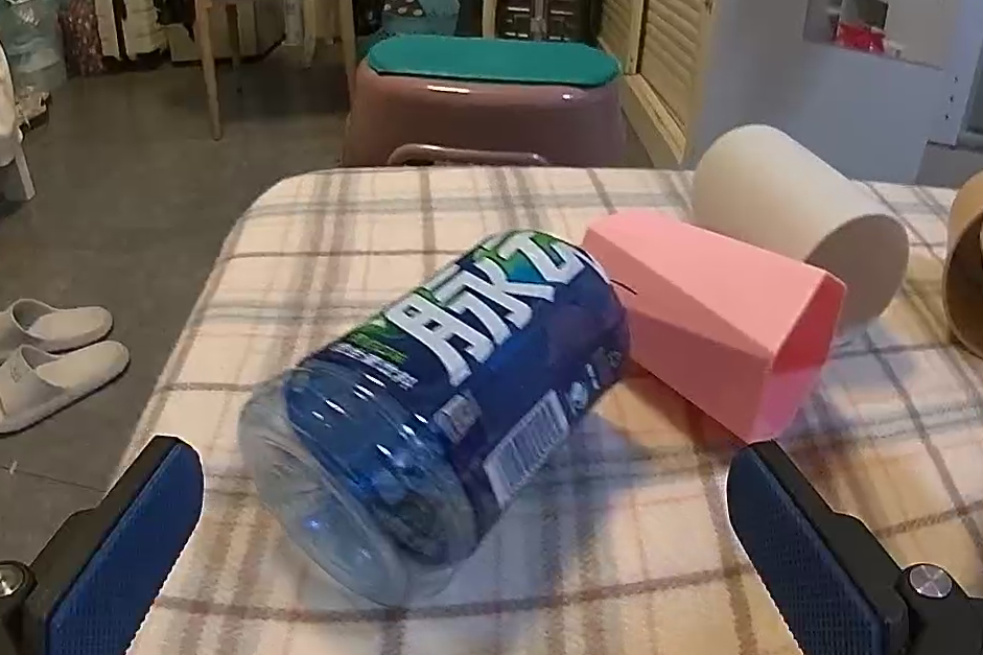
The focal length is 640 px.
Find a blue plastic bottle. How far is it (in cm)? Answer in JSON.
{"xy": [446, 404], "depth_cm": 14.5}
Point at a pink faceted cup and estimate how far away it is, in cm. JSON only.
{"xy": [718, 321], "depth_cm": 19.4}
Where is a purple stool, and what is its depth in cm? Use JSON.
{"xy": [488, 112], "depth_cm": 68.5}
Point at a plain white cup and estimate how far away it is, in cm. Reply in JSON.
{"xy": [801, 216], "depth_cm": 23.2}
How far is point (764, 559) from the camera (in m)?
0.089
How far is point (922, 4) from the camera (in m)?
1.050
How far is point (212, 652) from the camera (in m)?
0.143
